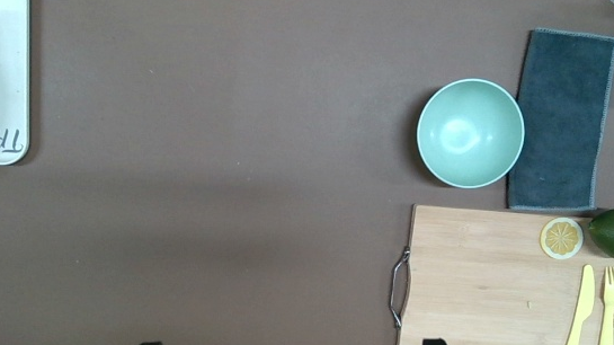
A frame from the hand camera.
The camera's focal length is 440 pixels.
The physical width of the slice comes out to 2.3 inches.
